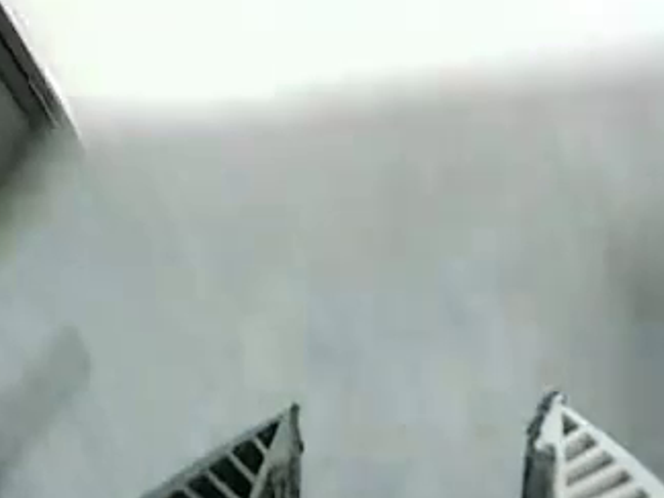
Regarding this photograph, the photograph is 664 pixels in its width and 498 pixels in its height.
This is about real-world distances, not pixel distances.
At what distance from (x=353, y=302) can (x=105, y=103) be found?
297mm

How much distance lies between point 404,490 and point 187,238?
0.256 meters

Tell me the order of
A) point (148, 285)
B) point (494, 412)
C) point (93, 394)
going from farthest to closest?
1. point (148, 285)
2. point (93, 394)
3. point (494, 412)

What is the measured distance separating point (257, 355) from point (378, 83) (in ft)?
0.669

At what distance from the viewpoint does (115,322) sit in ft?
1.719

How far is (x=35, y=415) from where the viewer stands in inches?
19.10

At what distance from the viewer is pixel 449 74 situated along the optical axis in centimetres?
55.1

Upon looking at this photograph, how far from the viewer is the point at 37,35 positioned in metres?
0.646

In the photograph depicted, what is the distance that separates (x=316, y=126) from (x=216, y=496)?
1.686ft

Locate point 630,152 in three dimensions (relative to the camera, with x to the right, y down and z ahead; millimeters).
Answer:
(152, -49, 475)

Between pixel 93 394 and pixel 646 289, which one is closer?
pixel 646 289

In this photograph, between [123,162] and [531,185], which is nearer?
[531,185]

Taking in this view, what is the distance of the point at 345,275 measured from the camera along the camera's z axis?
483mm

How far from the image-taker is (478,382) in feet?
1.289

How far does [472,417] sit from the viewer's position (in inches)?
14.93

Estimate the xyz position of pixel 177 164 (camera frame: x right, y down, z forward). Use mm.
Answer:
(-107, -58, 644)

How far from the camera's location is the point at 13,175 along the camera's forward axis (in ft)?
2.192

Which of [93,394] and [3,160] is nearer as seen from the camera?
[93,394]

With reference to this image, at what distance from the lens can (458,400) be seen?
0.389 metres

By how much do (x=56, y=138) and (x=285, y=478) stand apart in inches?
24.83

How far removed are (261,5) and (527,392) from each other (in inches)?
11.96

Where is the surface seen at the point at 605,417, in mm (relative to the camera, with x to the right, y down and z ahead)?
(106, 65, 355)

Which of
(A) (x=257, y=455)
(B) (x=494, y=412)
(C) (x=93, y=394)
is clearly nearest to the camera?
(A) (x=257, y=455)
